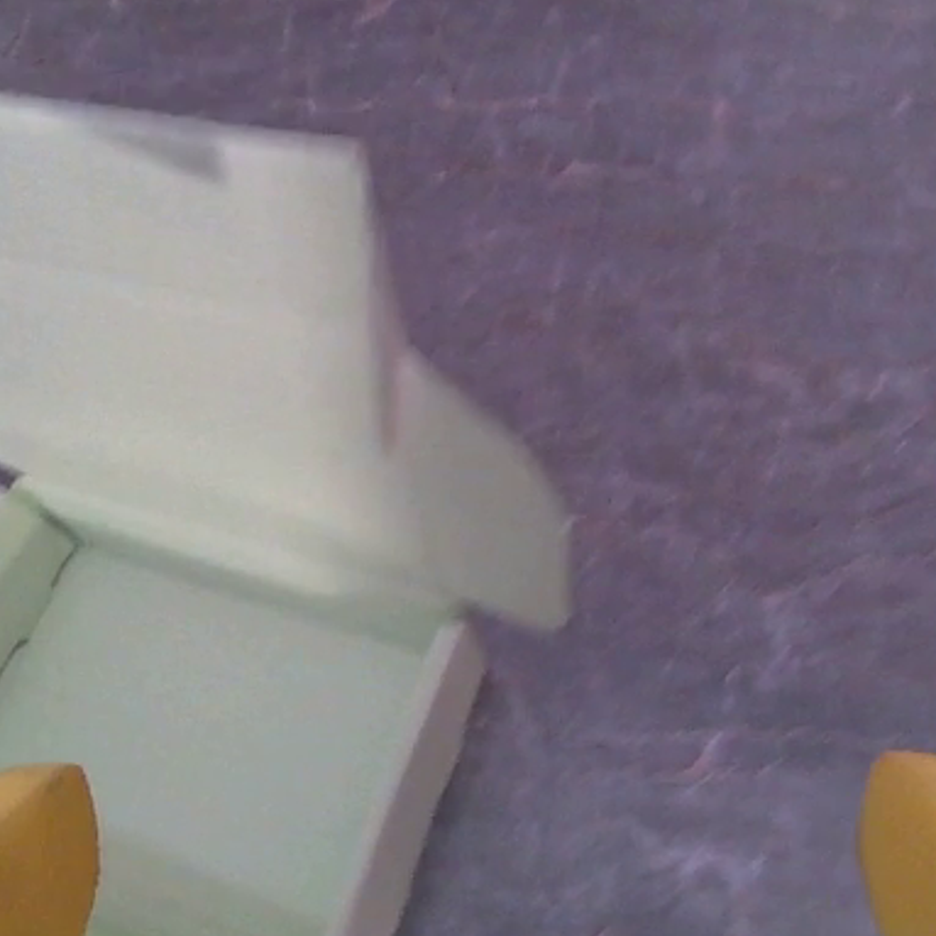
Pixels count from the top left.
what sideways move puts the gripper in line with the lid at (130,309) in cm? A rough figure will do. Left 7cm.
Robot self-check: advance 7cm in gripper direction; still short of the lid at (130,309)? Yes.
